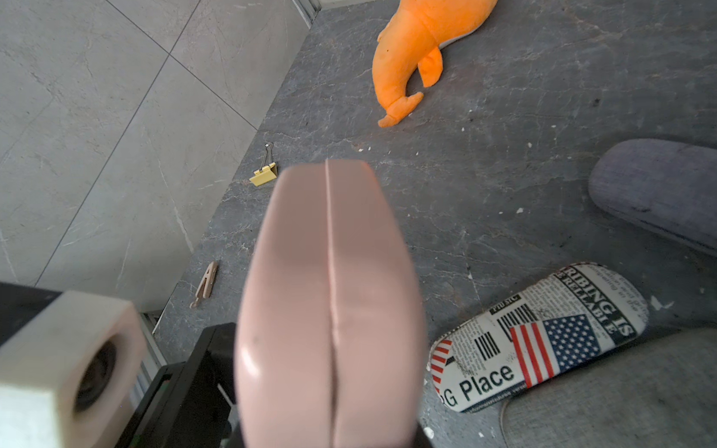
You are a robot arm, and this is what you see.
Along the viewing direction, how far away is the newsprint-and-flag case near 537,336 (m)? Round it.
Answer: Approximately 0.24 metres.
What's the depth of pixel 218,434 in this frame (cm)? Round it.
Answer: Estimated at 15 centimetres.
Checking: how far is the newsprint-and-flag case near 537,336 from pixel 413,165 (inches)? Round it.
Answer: That's roughly 8 inches.
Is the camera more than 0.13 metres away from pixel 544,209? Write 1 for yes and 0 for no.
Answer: 1
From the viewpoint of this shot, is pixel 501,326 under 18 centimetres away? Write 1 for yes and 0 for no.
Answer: 0
